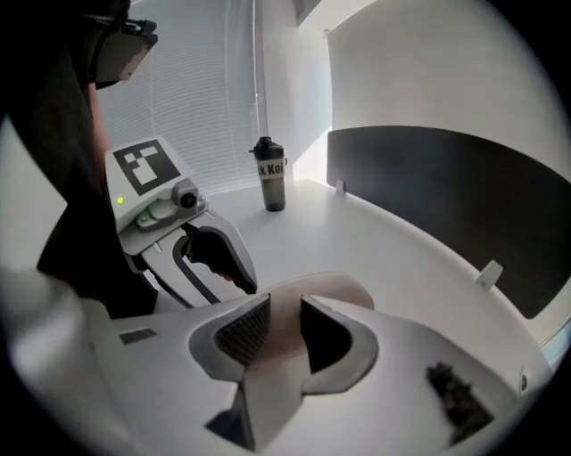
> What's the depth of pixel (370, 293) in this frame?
0.169m
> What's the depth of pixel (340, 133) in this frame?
0.422m
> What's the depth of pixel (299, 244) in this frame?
0.281m
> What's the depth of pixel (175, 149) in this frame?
0.533m
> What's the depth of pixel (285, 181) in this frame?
0.777m
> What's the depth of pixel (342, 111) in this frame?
0.543m
